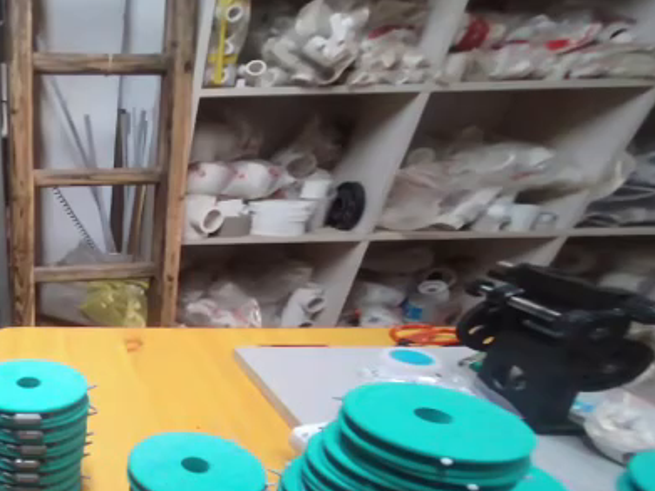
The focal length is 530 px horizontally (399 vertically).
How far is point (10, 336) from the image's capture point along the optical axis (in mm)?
606

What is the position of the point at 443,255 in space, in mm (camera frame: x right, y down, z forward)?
(334, 58, 2190)

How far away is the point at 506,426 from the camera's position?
1.068 ft

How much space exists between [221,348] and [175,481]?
1.338 feet

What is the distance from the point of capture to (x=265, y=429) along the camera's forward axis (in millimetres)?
511

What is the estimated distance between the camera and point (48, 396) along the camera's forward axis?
29.2 centimetres

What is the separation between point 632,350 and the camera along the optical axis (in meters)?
0.566

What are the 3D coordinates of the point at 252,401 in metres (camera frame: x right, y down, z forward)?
(-0.053, 0.201, 0.560)

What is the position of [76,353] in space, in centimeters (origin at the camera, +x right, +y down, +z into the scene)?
(-25.8, 15.6, 58.9)

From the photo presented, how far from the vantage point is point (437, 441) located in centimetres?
29.3

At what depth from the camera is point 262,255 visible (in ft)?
5.938

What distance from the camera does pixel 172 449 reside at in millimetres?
311

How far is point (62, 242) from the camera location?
1420mm
